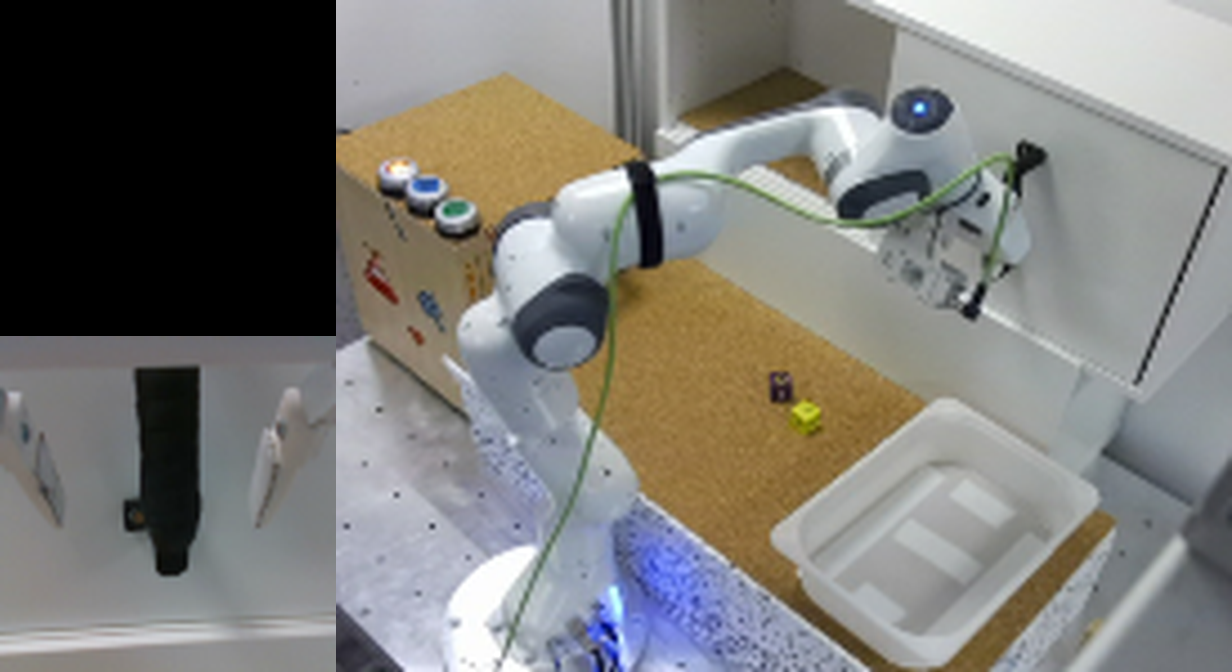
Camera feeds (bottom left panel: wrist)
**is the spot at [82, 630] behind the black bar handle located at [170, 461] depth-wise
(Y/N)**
Y.

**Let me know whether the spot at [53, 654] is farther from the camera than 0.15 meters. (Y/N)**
Y.

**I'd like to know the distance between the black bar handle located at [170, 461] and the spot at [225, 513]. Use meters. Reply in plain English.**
A string stretched from the black bar handle located at [170, 461] to the spot at [225, 513] would measure 0.106 meters.

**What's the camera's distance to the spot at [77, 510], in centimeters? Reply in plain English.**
The spot at [77, 510] appears at a camera distance of 27.9 centimeters.

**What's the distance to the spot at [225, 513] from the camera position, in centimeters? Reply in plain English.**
The z-distance from the camera to the spot at [225, 513] is 28.5 centimeters.

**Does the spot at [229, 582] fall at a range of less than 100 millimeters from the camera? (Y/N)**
N.

